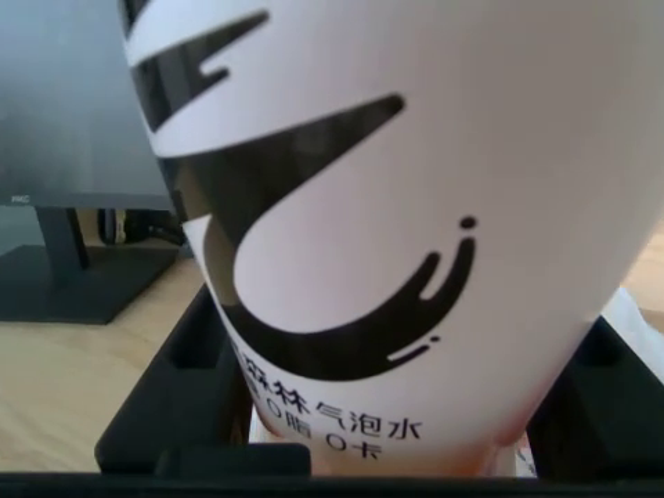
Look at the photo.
Query: The surface at (147, 436) — depth? Roughly is fine.
Result: Around 0.07 m.
Query: Depth estimate for the surface at (101, 274), please. Roughly is fine.
Result: Around 0.58 m.
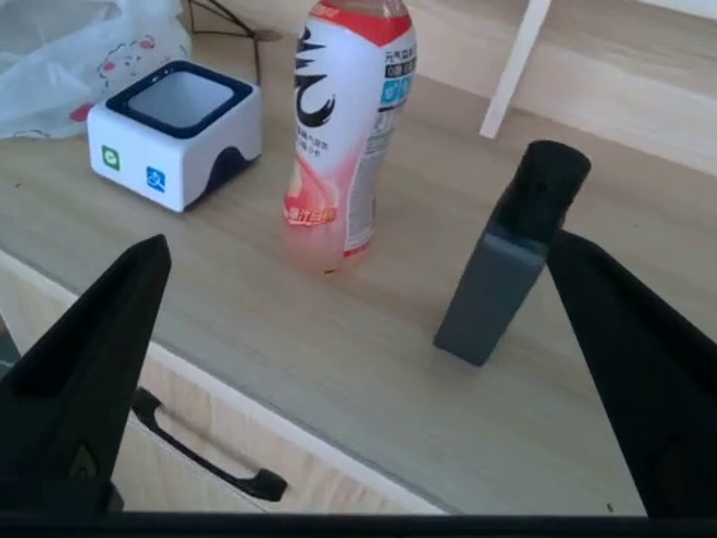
Query: The dark bottle located at (499, 284) — depth? Roughly is fine.
Result: Around 0.26 m.
Query: Depth estimate for the pink bottle located at (344, 135), please. Roughly is fine.
Result: Around 0.27 m.
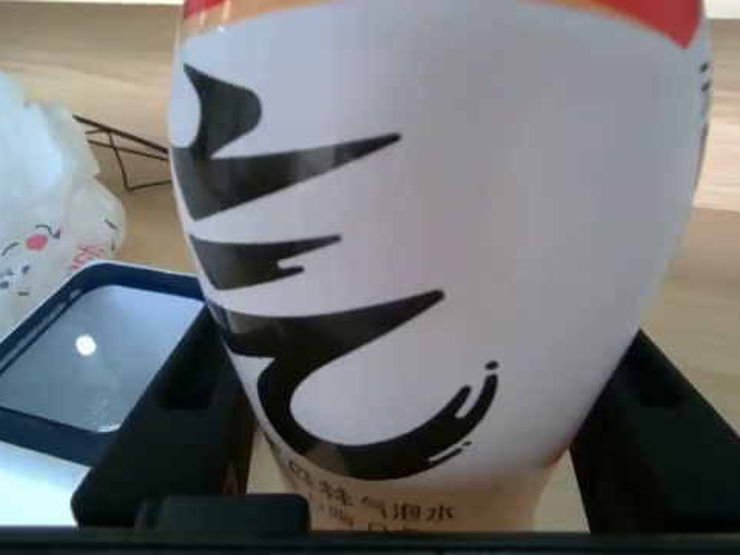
Query: The scanner located at (45, 393) — depth? Roughly is fine.
Result: Around 0.18 m.
Query: Depth estimate for the surface at (5, 460), please. Roughly is fine.
Result: Around 0.16 m.
